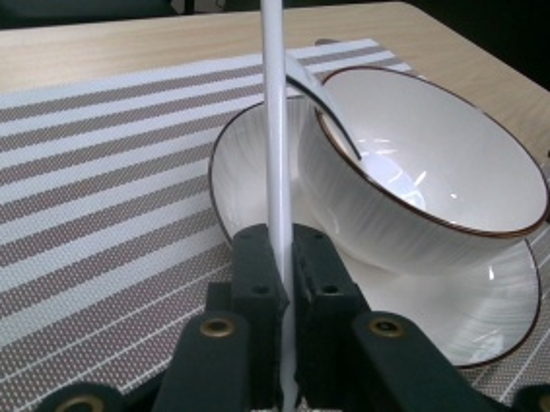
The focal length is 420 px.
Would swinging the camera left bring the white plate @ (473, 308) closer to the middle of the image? No.
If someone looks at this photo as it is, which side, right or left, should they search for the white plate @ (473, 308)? Right.
